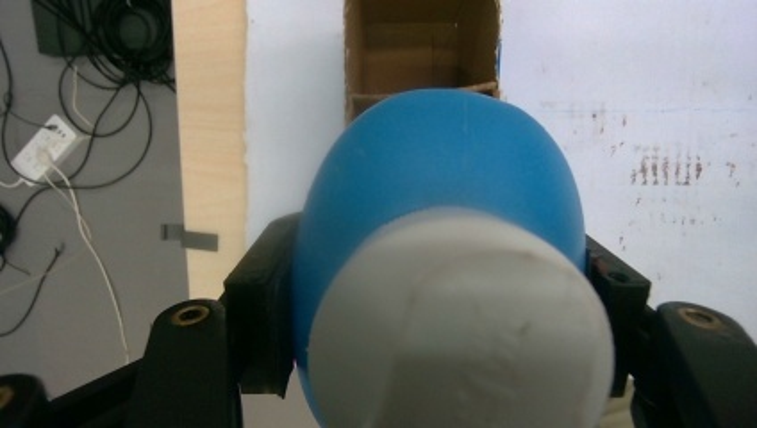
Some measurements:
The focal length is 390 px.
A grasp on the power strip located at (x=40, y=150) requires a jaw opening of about 10.6 cm.
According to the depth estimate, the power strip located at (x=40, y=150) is 114.8 cm from the camera.
